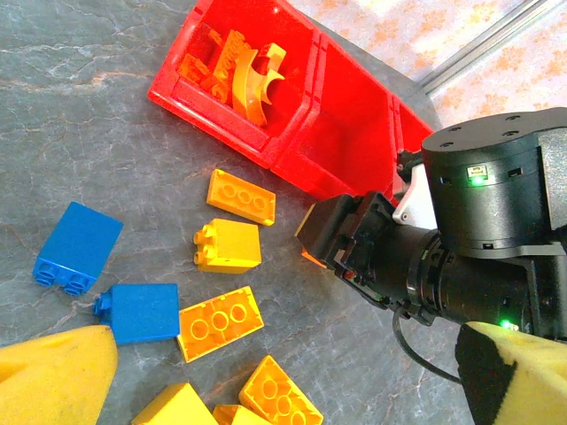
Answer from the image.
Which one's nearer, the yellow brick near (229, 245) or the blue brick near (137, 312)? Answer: the blue brick
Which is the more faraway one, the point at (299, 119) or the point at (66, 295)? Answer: the point at (299, 119)
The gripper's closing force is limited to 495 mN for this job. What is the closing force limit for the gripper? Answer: 495 mN
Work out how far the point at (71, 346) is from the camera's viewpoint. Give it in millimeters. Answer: 80 millimeters
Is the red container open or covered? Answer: Open at the top
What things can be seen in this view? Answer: Blue, yellow and orange toy bricks, a red divided container, a black robot arm and yellow gripper fingers on a grey surface.
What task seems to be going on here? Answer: Robot arms seem to be sorting toy bricks into a red divided container.
